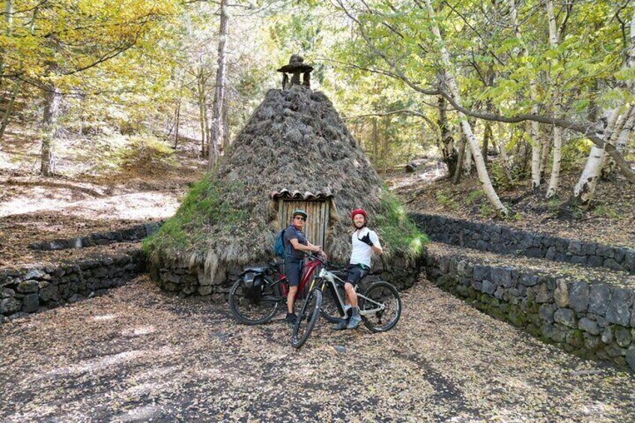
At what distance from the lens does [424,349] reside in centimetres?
491

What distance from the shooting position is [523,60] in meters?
5.11

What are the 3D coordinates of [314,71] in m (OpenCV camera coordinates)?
(-0.12, -6.62, 17.53)

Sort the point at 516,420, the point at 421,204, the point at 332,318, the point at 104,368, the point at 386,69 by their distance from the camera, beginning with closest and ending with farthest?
the point at 516,420 < the point at 104,368 < the point at 332,318 < the point at 386,69 < the point at 421,204

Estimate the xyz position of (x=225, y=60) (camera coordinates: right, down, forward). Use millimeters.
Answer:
(-3452, -5692, 13953)

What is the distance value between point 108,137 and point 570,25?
15191mm

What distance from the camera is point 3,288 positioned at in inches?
209

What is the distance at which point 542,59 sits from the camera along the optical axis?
16.5 feet

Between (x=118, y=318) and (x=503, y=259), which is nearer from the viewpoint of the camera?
(x=118, y=318)

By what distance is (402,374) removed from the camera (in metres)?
4.20

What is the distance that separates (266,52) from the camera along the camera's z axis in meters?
16.2

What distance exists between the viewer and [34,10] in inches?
257

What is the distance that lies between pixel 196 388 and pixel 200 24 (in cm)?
1383

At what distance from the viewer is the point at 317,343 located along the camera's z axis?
4992mm

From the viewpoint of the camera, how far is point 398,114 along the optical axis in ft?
63.0

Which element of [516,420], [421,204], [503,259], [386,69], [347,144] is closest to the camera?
[516,420]

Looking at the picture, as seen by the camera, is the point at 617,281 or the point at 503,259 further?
the point at 503,259

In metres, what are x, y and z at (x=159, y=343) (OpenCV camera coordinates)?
(-2.13, 1.77, 4.99)

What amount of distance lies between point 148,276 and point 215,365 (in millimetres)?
4231

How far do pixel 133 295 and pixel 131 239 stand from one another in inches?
138

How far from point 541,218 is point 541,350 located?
18.8 feet

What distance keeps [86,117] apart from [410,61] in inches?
450

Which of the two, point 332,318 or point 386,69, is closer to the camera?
point 332,318
